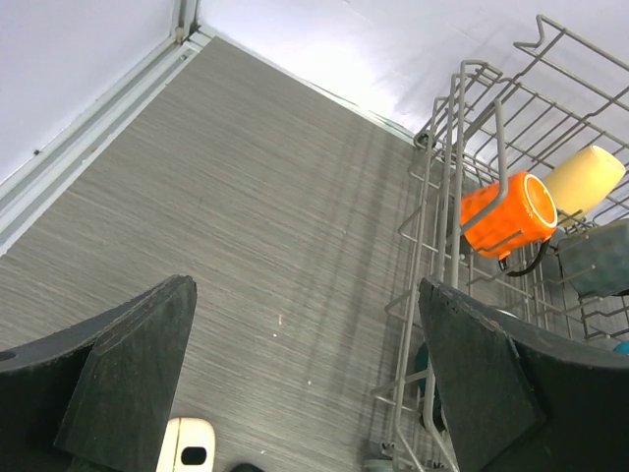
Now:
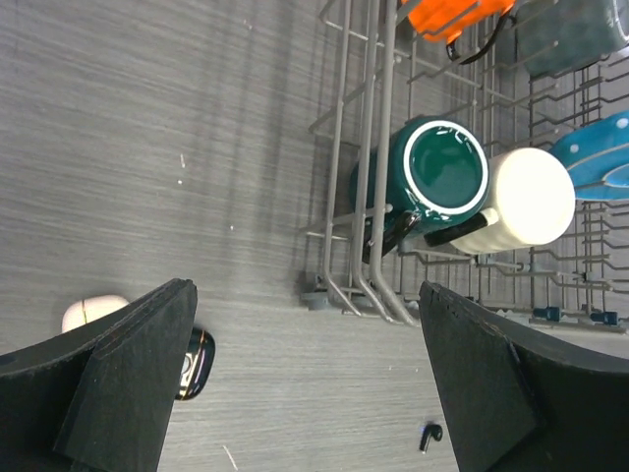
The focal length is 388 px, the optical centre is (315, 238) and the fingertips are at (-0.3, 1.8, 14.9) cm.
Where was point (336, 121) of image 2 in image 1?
[409, 303]
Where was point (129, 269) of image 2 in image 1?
[219, 401]
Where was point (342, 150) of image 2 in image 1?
[410, 333]
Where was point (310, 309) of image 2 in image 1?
out of view
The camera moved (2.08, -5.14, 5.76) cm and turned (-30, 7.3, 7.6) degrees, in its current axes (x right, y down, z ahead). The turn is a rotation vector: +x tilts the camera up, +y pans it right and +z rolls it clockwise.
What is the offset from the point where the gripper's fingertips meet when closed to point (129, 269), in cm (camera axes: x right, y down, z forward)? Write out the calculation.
In image 1: (219, 401)
Lens distortion: small
Corrected for the turn = (219, 401) rotated by (30, -7.3, -7.6) degrees = (182, 205)
Parallax in y = 205 − 269 = -64 px
Pixels from centre = 205 − 238 = -33 px
Depth = (focal length × move down − pixels from centre × move ahead) / parallax = (388 × (-5.14) − (-33) × 5.76) / (-64) = (-1994.32 − (-190.08)) / (-64) = -1804.24 / (-64) = 28.2 cm
Right of the camera = (x − centre x) × depth / focal length = (129 − 315) × 28.2 / 388 = -13.5 cm
Down from the camera = (y − centre y) × depth / focal length = (269 − 238) × 28.2 / 388 = 2.3 cm
Offset = (right, down, depth) − fingertips = (-13.5, 2.3, 28.2) − (-0.3, 1.8, 14.9) = (-13.2, 0.5, 13.3) cm
Between the fingers? no
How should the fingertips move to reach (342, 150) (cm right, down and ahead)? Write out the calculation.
In image 1: (410, 333)
Lens distortion: small
Corrected for the turn = (410, 333) rotated by (30, -7.3, -7.6) degrees = (357, 115)
Parallax in y = 115 − 150 = -35 px
Pixels from centre = 115 − 238 = -123 px
Depth = (focal length × move down − pixels from centre × move ahead) / parallax = (388 × (-5.14) − (-123) × 5.76) / (-35) = (-1994.32 − (-708.48)) / (-35) = -1285.84 / (-35) = 36.7 cm
Right of the camera = (x − centre x) × depth / focal length = (342 − 315) × 36.7 / 388 = 2.6 cm
Down from the camera = (y − centre y) × depth / focal length = (150 − 238) × 36.7 / 388 = -8.3 cm
Offset = (right, down, depth) − fingertips = (2.6, -8.3, 36.7) − (-0.3, 1.8, 14.9) = (2.9, -10.1, 21.8) cm
Between the fingers? no
